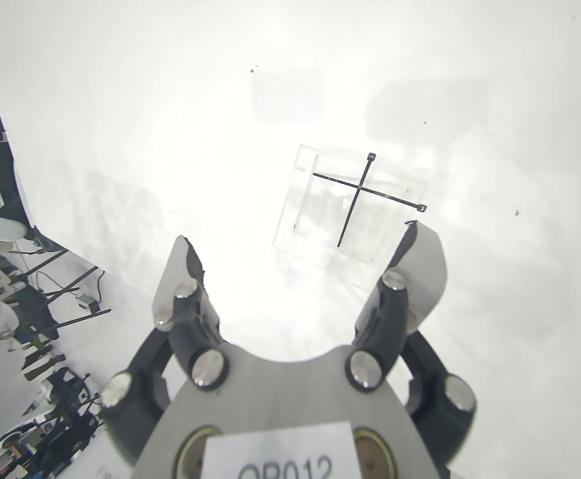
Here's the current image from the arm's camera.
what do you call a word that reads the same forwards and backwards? it's called a palindrome.
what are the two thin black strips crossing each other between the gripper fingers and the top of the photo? they look like zip ties.
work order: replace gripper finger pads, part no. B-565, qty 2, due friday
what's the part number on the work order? the part number is B-565.
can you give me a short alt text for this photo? robot gripper over a bright work surface
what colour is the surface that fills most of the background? it's white.
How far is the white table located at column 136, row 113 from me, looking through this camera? 258mm.
